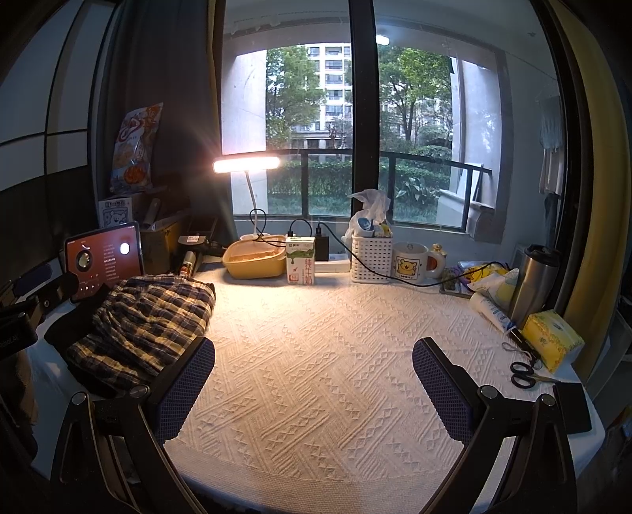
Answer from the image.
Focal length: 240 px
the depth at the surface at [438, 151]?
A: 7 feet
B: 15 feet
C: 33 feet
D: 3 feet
A
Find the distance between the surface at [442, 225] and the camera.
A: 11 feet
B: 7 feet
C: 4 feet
B
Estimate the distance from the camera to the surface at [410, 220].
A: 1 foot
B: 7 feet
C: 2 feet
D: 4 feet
B
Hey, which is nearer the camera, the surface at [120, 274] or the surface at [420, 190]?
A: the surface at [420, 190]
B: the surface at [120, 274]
B
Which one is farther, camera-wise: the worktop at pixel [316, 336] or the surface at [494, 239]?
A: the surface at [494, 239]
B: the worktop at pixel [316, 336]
A
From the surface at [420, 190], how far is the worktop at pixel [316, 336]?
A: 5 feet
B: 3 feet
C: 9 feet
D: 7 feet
D
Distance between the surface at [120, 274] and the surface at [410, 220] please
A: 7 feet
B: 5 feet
A
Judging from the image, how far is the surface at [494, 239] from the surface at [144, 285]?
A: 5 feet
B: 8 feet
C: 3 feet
B
